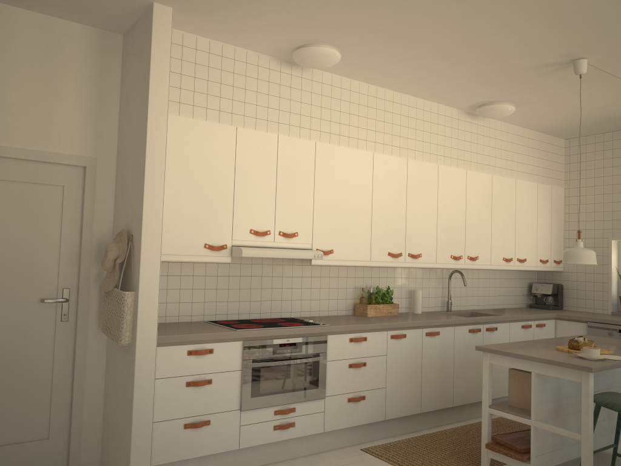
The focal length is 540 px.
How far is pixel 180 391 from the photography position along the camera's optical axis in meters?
3.27

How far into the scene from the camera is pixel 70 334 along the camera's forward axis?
346cm

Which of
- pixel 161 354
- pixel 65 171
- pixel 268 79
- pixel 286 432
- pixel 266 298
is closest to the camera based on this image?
pixel 161 354

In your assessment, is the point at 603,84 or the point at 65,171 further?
the point at 603,84

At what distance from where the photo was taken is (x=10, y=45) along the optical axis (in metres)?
3.28

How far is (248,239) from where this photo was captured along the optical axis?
150 inches

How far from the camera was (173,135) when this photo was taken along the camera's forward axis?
3518 mm

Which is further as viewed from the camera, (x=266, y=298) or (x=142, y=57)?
(x=266, y=298)

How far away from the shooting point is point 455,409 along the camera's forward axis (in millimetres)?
4784

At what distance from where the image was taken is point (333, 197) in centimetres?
427

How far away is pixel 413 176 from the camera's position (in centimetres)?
479

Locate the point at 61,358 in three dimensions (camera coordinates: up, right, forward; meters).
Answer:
(-0.83, -1.59, 3.43)

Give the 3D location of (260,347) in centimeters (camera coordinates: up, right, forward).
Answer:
(-79, -33, 358)

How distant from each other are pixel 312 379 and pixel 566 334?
10.3 feet

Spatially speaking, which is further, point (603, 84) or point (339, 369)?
point (603, 84)

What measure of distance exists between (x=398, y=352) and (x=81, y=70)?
10.2ft

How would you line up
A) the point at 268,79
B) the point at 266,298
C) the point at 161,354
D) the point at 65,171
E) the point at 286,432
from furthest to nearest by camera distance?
the point at 266,298
the point at 268,79
the point at 286,432
the point at 65,171
the point at 161,354

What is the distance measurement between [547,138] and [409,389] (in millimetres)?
3411

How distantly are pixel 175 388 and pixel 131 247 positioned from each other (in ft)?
2.92

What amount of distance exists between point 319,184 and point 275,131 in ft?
1.78

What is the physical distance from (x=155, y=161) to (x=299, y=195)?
1249mm

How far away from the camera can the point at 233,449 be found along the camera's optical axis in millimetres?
3464

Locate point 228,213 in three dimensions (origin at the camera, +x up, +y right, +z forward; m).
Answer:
(0.11, -0.57, 3.74)
